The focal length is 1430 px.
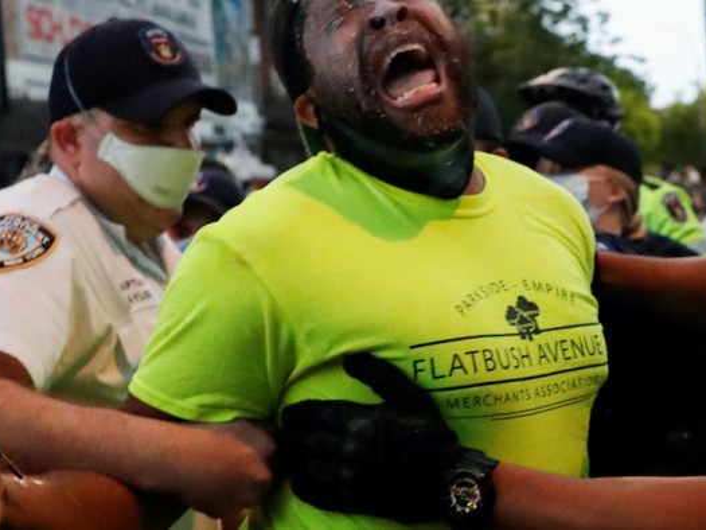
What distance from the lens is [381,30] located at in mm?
2253

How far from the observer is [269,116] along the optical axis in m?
32.8

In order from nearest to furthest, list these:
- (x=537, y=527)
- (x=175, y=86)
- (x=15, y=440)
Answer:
(x=537, y=527)
(x=15, y=440)
(x=175, y=86)

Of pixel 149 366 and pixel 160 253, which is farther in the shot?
pixel 160 253

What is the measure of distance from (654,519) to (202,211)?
13.2 feet

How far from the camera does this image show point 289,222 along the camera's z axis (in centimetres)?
213

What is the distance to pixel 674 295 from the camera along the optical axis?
2759 mm

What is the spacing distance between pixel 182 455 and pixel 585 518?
0.59 meters

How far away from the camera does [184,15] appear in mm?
27587

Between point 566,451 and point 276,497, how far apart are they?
18.1 inches

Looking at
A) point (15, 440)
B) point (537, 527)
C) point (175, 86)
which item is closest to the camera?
point (537, 527)

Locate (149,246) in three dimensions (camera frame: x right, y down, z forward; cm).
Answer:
(-49, -4, 344)

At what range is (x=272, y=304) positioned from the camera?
6.79 feet

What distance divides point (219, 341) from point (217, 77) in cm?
2790

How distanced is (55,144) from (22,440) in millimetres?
1036

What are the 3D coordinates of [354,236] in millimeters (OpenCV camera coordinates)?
(2, -43, 2145)

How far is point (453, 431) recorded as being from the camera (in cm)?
210

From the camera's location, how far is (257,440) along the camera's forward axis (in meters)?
2.13

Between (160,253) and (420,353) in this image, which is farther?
(160,253)

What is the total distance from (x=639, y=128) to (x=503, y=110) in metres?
47.0

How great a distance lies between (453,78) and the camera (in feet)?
7.49

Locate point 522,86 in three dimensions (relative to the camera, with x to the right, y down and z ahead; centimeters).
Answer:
(77, -81, 656)

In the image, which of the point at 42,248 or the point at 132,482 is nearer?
the point at 132,482
